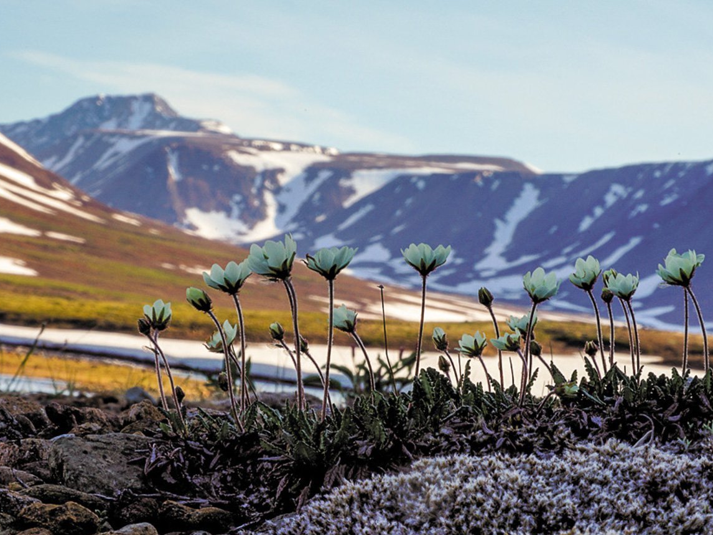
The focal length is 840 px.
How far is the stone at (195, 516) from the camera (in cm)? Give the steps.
Opposite edges: (158, 513), (233, 523)
Physical size ≈ 30.8 cm
Apparent size = √((233 − 158)² + (523 − 513)²) = 76 px
Distance = focal length × physical size ÷ apparent size = 840 × 30.8 ÷ 76 = 340.4 cm
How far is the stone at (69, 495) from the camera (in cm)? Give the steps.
Opposite edges: (19, 492), (107, 503)
Physical size ≈ 36.4 cm
Apparent size = √((107 − 19)² + (503 − 492)²) = 89 px
Distance = focal length × physical size ÷ apparent size = 840 × 36.4 ÷ 89 = 343.6 cm
